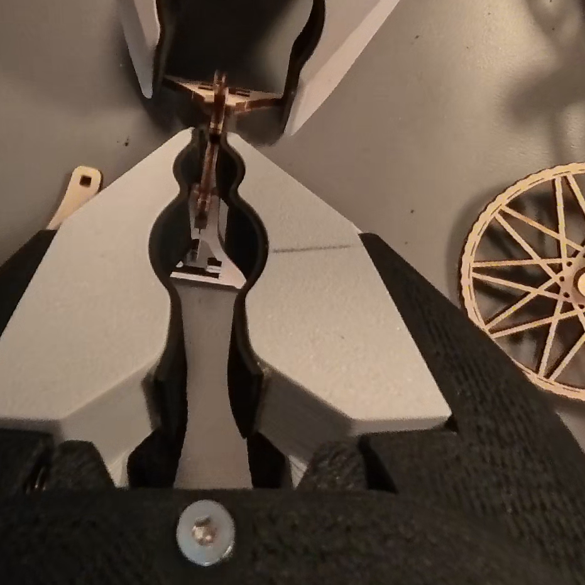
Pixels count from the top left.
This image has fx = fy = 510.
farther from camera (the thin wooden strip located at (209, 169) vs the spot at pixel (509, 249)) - The spot at pixel (509, 249).
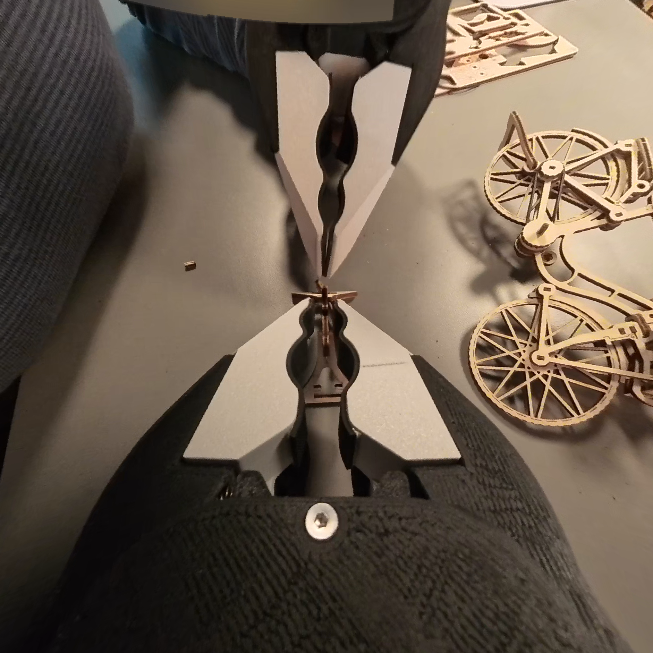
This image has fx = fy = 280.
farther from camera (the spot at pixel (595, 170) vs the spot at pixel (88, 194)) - The spot at pixel (595, 170).
